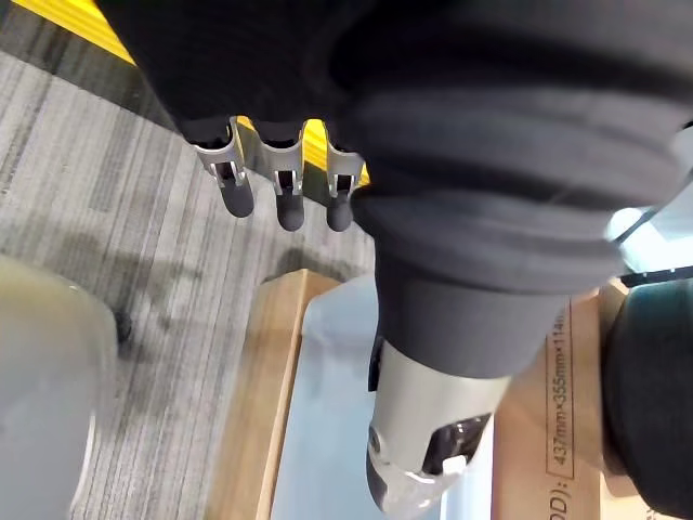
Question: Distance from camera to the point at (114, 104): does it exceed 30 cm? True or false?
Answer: true

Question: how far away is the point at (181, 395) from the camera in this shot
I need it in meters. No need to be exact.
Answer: 0.53 m

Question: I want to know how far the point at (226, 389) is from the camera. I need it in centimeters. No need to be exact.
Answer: 57 cm

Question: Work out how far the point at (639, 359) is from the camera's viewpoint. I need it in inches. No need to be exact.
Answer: 7 in

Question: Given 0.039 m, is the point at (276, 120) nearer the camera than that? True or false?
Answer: false

